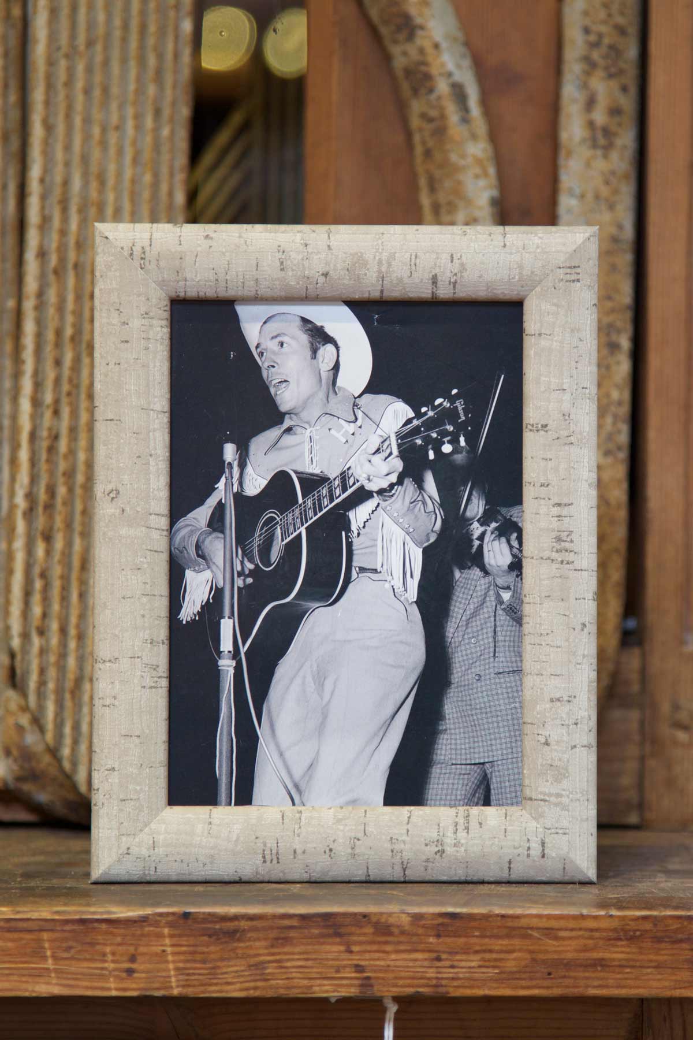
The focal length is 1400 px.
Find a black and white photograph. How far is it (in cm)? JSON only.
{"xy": [347, 554], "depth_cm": 49.4}
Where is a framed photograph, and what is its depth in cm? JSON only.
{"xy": [346, 552], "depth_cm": 49.4}
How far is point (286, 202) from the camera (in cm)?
60.9
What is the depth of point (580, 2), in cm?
57.8
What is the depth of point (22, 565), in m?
0.581
